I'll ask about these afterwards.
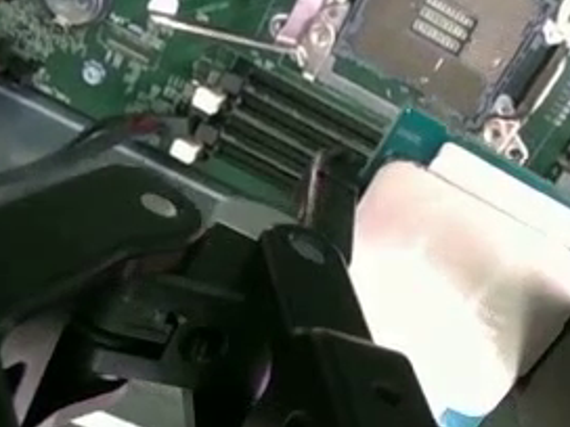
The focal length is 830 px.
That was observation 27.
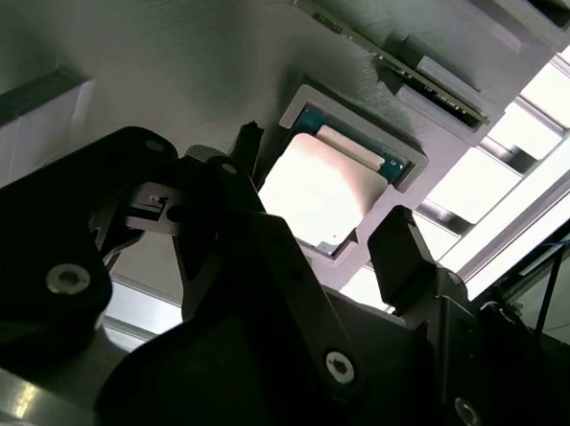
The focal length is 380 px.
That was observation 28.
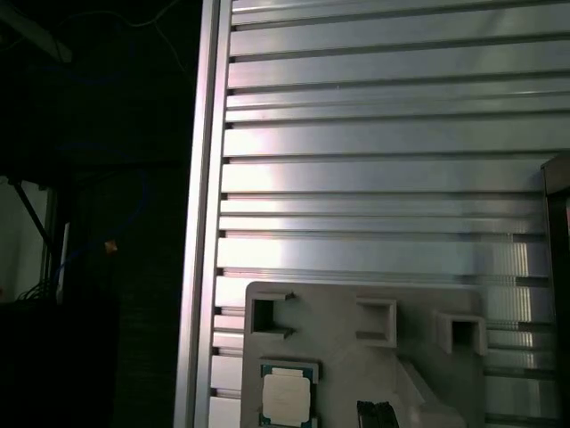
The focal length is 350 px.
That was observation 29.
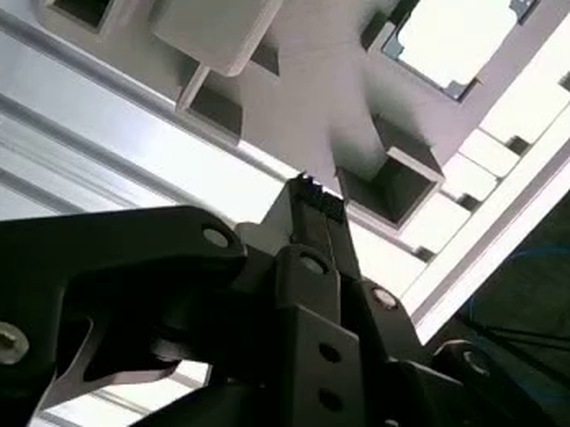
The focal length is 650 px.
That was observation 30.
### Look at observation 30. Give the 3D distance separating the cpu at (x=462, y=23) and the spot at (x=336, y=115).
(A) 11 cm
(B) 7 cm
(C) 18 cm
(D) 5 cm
B

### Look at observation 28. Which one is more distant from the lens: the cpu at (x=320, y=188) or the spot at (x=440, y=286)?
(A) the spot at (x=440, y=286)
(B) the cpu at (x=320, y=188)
B

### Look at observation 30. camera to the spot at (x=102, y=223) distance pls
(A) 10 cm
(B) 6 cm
A

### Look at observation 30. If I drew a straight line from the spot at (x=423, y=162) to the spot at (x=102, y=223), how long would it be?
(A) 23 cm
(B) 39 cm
A

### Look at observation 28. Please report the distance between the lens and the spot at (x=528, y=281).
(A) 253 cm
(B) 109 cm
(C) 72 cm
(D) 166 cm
B

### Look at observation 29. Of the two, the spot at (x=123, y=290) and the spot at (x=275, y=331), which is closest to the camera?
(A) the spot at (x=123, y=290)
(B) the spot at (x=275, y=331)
B

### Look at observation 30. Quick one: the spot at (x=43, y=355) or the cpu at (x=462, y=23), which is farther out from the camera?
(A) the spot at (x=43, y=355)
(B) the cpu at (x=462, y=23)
B

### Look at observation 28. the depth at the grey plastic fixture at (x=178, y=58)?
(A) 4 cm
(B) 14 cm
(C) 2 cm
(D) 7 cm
B

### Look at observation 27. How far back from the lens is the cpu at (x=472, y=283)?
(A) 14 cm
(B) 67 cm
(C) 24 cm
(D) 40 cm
A

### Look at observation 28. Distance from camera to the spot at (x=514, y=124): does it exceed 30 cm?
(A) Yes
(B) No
B

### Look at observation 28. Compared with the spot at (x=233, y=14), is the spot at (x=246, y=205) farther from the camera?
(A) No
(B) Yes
A

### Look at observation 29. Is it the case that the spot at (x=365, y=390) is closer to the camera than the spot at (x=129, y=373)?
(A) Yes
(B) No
A

